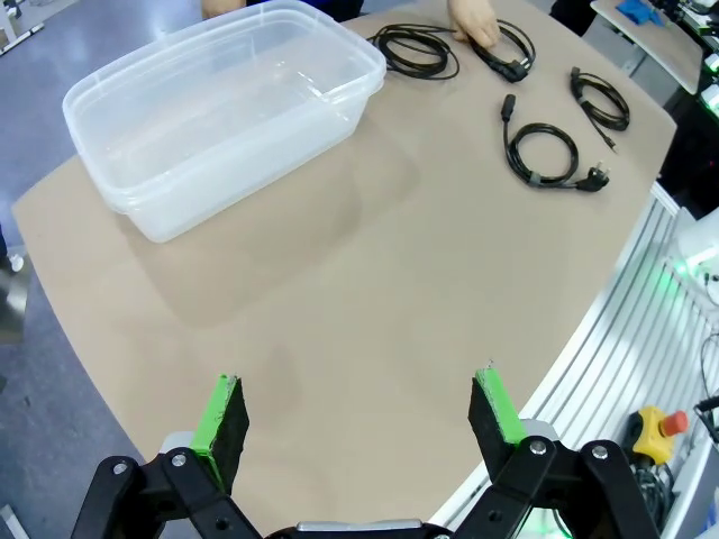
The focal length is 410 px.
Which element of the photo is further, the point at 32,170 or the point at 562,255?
the point at 32,170

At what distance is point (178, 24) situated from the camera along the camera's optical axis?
1897 millimetres

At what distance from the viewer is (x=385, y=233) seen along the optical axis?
45.5 centimetres

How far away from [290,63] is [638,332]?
75.7cm

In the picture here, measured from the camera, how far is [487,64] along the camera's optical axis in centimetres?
64.2

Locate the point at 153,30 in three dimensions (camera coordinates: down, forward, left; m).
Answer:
(-1.434, 1.850, 1.191)

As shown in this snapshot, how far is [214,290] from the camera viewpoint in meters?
0.395

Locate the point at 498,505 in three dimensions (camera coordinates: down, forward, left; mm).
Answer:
(50, 76, -31)

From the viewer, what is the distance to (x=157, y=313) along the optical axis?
37.4cm

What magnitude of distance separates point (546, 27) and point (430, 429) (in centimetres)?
94.4

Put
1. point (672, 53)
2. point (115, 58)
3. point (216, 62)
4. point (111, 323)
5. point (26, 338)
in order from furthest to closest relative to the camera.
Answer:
point (115, 58)
point (672, 53)
point (26, 338)
point (216, 62)
point (111, 323)

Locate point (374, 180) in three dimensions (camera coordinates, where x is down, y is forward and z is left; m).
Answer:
(-0.117, 0.483, -0.020)

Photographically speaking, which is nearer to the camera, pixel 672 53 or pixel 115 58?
pixel 672 53

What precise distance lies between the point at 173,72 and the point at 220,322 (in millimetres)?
315

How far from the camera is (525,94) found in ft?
2.044

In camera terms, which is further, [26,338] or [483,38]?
[26,338]

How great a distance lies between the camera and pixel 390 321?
0.411m

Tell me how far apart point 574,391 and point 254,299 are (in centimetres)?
50.7

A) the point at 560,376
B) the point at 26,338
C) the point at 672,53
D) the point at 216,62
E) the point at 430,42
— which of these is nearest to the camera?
the point at 216,62

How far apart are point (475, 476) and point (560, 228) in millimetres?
358

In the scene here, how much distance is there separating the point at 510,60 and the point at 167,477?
819 millimetres

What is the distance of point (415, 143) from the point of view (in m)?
0.522

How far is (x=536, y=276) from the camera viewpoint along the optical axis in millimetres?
466
